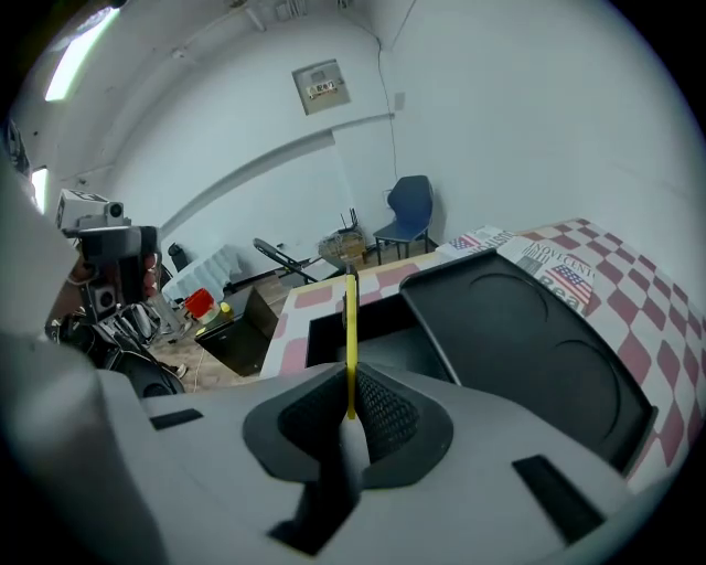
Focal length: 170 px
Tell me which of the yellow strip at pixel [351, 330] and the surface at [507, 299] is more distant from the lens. the surface at [507, 299]
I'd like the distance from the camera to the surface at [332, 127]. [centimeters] about 133 centimeters
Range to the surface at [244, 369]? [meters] about 1.11 meters
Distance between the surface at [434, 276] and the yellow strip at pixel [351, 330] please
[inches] about 5 inches
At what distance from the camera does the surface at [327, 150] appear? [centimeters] about 153 centimeters
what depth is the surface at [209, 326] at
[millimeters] about 905 millimeters
